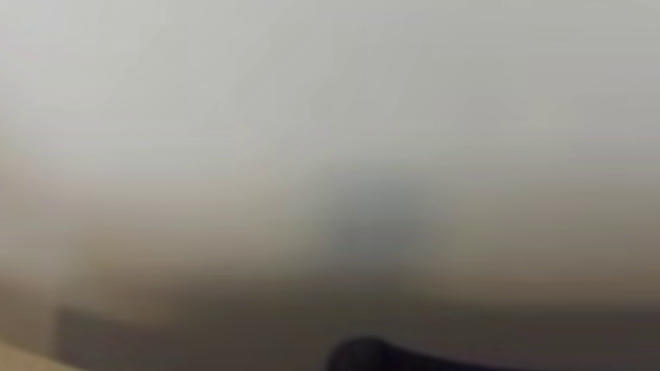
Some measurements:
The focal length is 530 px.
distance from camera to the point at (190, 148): 31 centimeters
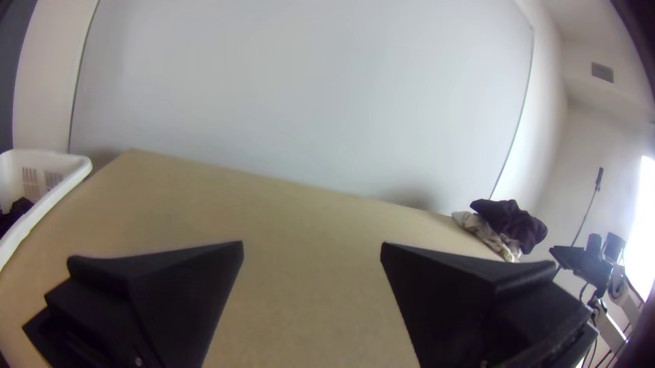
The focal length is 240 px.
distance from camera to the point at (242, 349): 17 centimeters
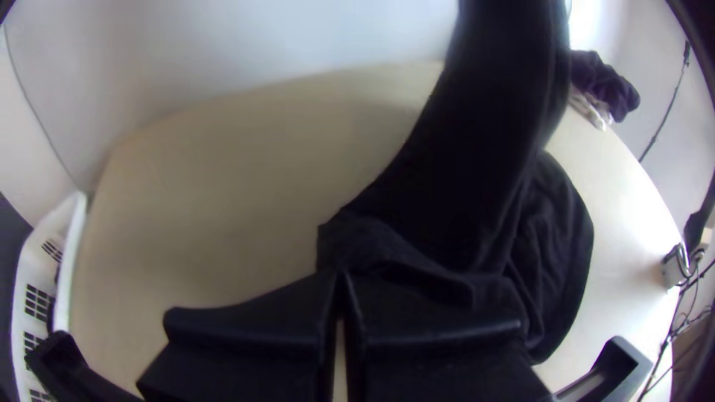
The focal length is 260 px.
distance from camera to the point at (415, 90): 41 centimeters
